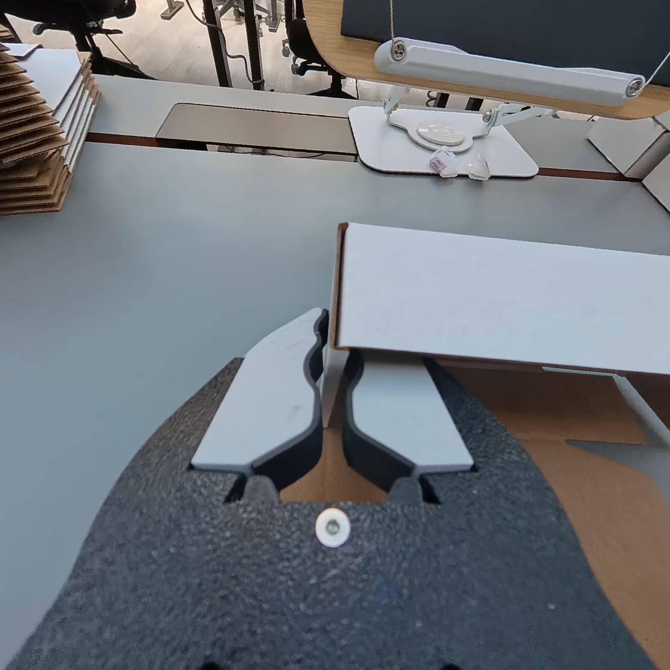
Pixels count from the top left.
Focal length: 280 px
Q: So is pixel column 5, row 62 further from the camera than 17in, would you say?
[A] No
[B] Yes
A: [A] No
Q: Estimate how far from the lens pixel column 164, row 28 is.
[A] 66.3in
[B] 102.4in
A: [B] 102.4in
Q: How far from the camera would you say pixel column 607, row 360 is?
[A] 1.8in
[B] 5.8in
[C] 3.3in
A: [C] 3.3in
